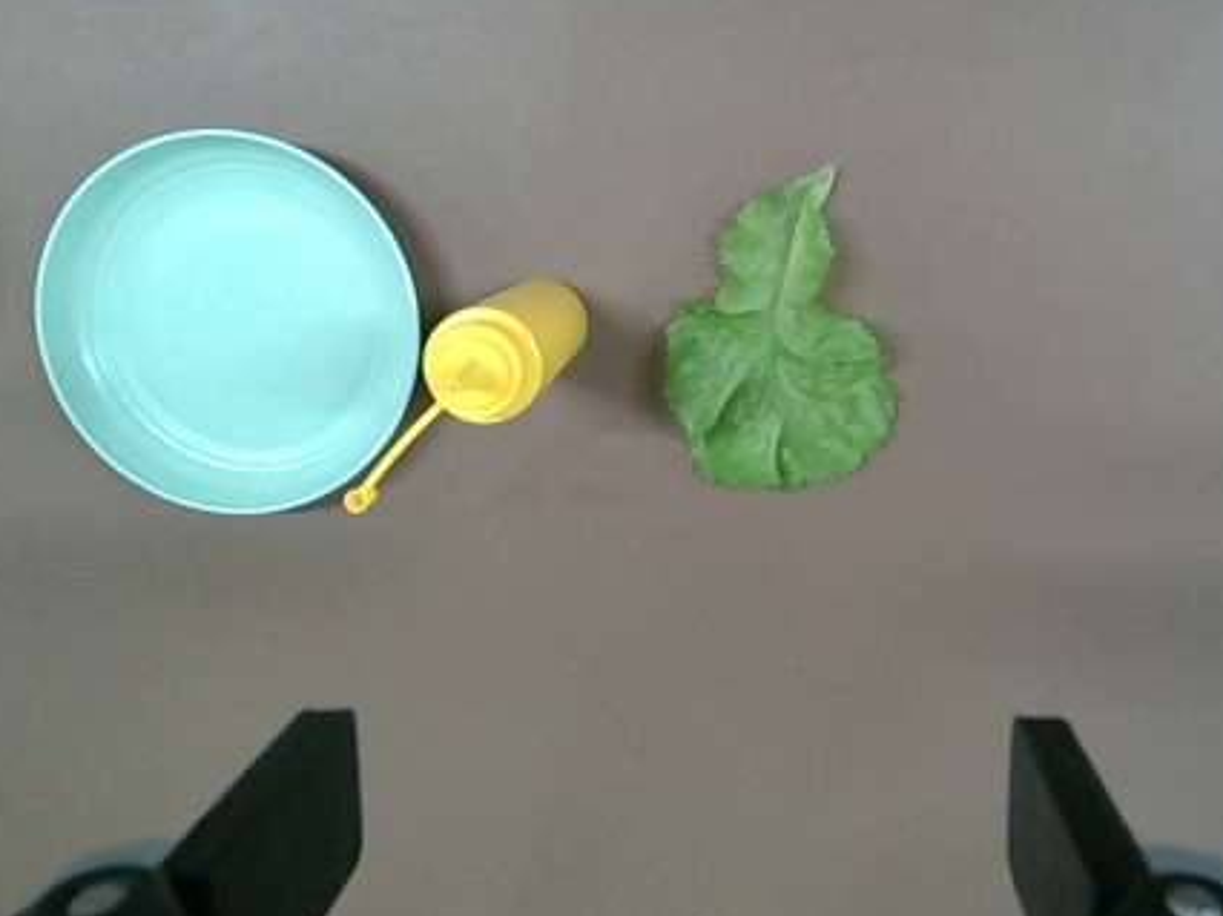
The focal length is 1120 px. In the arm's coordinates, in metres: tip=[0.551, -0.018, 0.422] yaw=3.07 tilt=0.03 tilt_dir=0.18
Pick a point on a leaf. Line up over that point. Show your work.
Leaf: at (782, 397)
Spot straight below the gripper: (762, 355)
Offset right in the picture ≈ 0.011 m
Offset up in the picture ≈ -0.023 m
Picture right, in the arm's axes = (cos(yaw), sin(yaw)) = (cos(3.07), sin(3.07)) = (-0.997, 0.072)
Picture up, in the arm's axes = (-sin(yaw), cos(yaw)) = (-0.072, -0.997)
Move = offset right × picture right + offset up × picture up = 0.011 × (-0.997, 0.072) + (-0.023) × (-0.072, -0.997) = (-0.009, 0.024) m
Target = tip + move = (0.551, -0.018) + (-0.009, 0.024) = (0.542, 0.006) m
Distance to move = √((-0.009)² + 0.024²) = 0.026 m
Lined up to begin with (within 0.02 m)? 0.026 ≥ 0.02, so no
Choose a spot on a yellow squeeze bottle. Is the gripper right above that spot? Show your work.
Yellow squeeze bottle: at (495, 348)
Spot straight below the gripper: (762, 355)
Offset right in the picture ≈ -0.100 m
Offset up in the picture ≈ 0.023 m
Picture right, in the arm's axes = (cos(yaw), sin(yaw)) = (cos(3.07), sin(3.07)) = (-0.997, 0.072)
Picture up, in the arm's axes = (-sin(yaw), cos(yaw)) = (-0.072, -0.997)
Move = offset right × picture right + offset up × picture up = -0.100 × (-0.997, 0.072) + 0.023 × (-0.072, -0.997) = (0.098, -0.030) m
Target = tip + move = (0.551, -0.018) + (0.098, -0.030) = (0.649, -0.048) m
Distance to move = √(0.098² + (-0.030)²) = 0.102 m
Lined up (within 0.02 m)? 0.102 ≥ 0.02, so no
